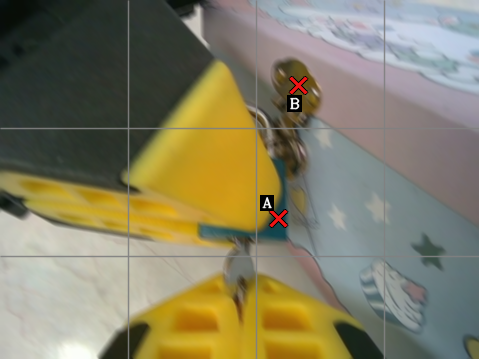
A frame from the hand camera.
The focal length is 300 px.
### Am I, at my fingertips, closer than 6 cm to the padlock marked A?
Yes

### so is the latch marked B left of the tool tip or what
No

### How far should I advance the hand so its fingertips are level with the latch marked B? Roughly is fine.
2 cm

